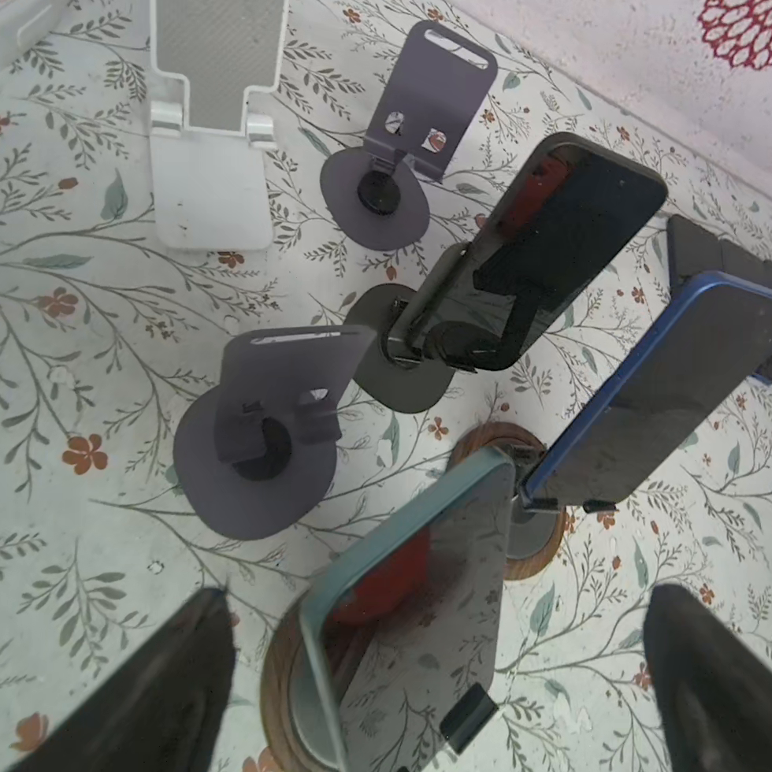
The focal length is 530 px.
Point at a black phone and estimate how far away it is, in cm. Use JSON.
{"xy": [582, 198], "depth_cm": 23.1}
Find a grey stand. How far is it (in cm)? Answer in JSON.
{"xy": [440, 79], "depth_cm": 31.8}
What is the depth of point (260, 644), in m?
0.256
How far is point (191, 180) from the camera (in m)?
0.313
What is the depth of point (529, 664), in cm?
31.0
